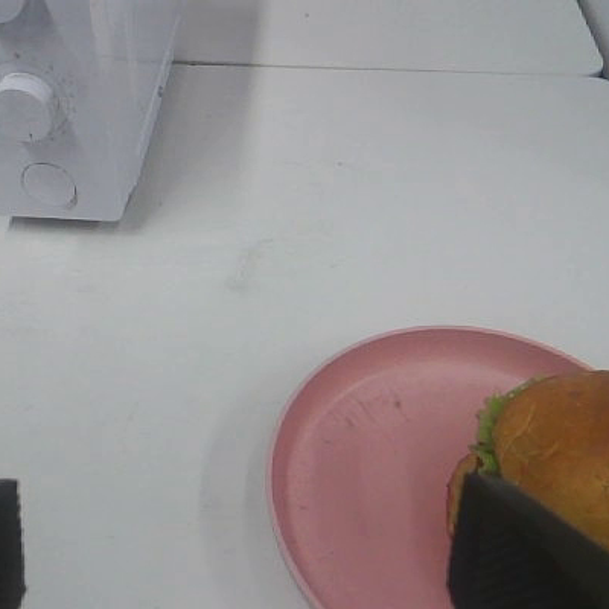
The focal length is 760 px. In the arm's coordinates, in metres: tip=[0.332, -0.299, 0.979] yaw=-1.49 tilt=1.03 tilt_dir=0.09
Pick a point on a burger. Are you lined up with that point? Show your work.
Burger: at (608, 472)
Going straight down, the gripper lands: below the picture
Gap right in the picture ≈ 0.145 m
Gap up in the picture ≈ 0.090 m
Picture right, in the arm's axes = (cos(yaw), sin(yaw)) = (cos(-1.49), sin(-1.49)) = (0.081, -0.997)
Picture up, in the arm's axes = (-sin(yaw), cos(yaw)) = (0.997, 0.081)
Move = gap right × picture right + gap up × picture up = 0.145 × (0.081, -0.997) + 0.090 × (0.997, 0.081) = (0.101, -0.137) m
Target = tip + move = (0.332, -0.299) + (0.101, -0.137) = (0.433, -0.436) m
Distance to move = √(0.101² + (-0.137)²) = 0.170 m
Lined up (within 0.02 m)? 0.170 ≥ 0.02, so no
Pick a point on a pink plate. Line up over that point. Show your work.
Pink plate: at (358, 457)
Going straight down, the gripper lands: below the picture
Gap right in the picture ≈ 0.069 m
Gap up in the picture ≈ 0.152 m
Picture right, in the arm's axes = (cos(yaw), sin(yaw)) = (cos(-1.49), sin(-1.49)) = (0.081, -0.997)
Picture up, in the arm's axes = (-sin(yaw), cos(yaw)) = (0.997, 0.081)
Move = gap right × picture right + gap up × picture up = 0.069 × (0.081, -0.997) + 0.152 × (0.997, 0.081) = (0.157, -0.056) m
Target = tip + move = (0.332, -0.299) + (0.157, -0.056) = (0.489, -0.355) m
Distance to move = √(0.157² + (-0.056)²) = 0.167 m
Lined up already (within 0.02 m)? 0.167 ≥ 0.02, so no
